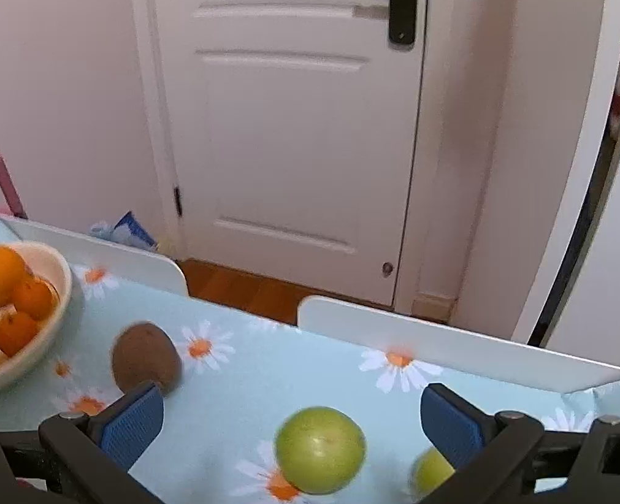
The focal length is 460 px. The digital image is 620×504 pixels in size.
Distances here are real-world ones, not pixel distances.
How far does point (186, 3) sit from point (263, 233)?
0.766 meters

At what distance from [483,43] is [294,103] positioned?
51.8 centimetres

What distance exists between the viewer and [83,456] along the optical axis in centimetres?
6.9

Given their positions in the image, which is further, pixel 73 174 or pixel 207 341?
pixel 73 174

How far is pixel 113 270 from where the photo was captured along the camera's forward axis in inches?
15.89

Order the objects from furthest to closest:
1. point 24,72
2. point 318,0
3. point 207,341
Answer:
point 318,0
point 24,72
point 207,341

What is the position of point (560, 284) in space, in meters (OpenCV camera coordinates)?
(0.213, 0.024, 0.347)

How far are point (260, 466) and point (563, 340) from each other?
0.287 m

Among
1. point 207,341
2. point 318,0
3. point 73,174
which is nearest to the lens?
point 207,341

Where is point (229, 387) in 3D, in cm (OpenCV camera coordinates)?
(-5.7, 9.6, 31.3)

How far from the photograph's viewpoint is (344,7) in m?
0.993

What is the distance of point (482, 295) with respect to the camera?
74.3 centimetres

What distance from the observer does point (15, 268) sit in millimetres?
363

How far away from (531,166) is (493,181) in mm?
479

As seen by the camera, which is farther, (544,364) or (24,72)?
(24,72)

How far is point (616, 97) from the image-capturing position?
0.825 ft

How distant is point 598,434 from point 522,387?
26.1 centimetres

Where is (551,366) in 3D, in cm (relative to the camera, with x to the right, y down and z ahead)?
(17.7, 8.0, 29.2)

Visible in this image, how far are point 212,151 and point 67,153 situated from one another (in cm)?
44.9

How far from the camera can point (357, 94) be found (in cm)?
111.0

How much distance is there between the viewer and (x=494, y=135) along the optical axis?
1042 mm

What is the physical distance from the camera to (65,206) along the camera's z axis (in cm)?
111.3

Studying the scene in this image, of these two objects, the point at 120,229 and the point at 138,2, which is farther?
the point at 138,2
